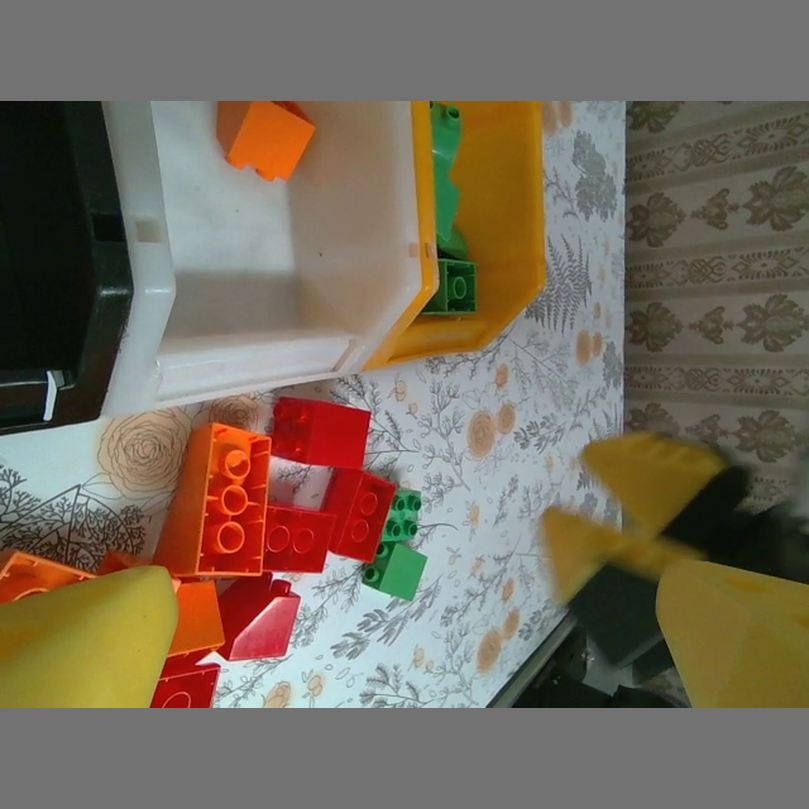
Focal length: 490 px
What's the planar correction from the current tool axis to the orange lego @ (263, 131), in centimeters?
6.6 cm to the left, then 8.6 cm up
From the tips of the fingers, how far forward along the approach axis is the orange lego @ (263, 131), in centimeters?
~17.4 cm
